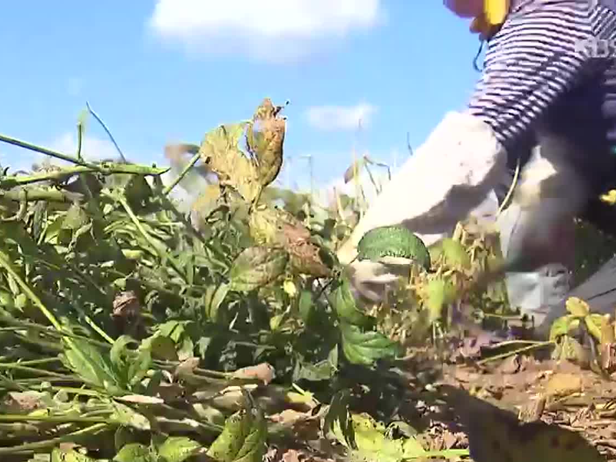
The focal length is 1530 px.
Question: Looking at this photo, what's the depth of the white work glove seen at <428, 194> in m?
Answer: 1.77 meters

